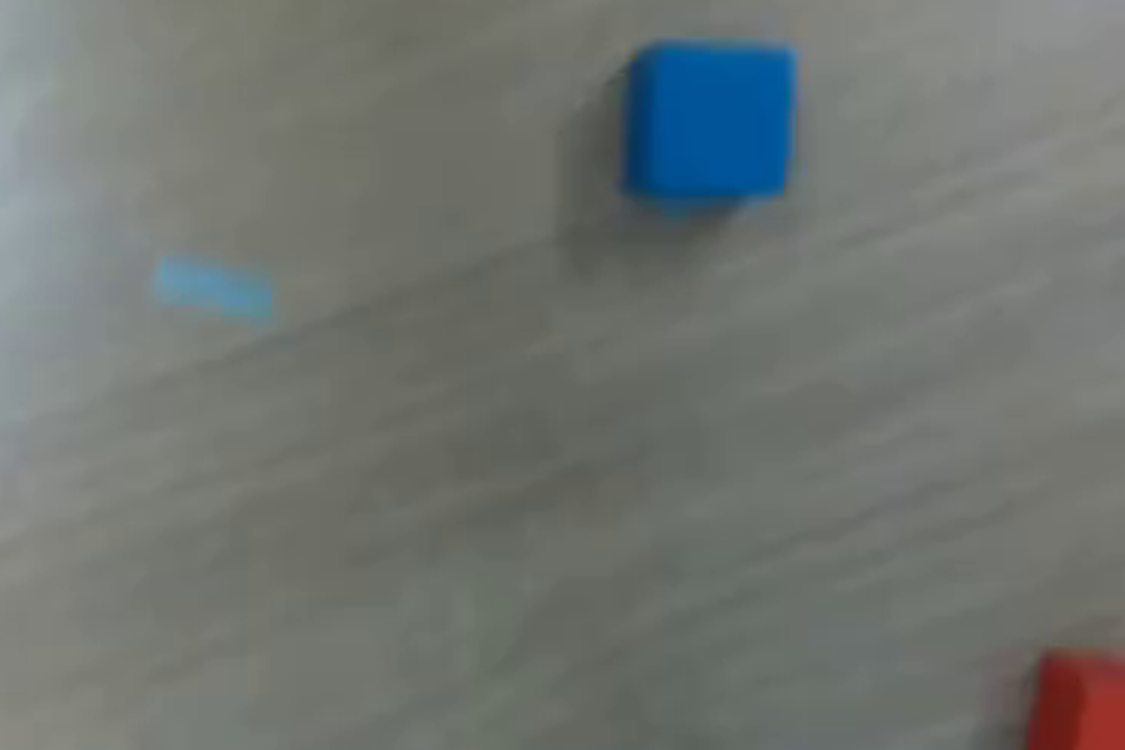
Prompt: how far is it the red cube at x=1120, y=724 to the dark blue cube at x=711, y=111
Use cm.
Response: Around 14.4cm

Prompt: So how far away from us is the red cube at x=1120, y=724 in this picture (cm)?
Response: Around 36.9cm

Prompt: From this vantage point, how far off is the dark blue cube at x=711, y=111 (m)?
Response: Around 0.337m

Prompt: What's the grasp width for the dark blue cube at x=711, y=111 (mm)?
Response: Around 31mm

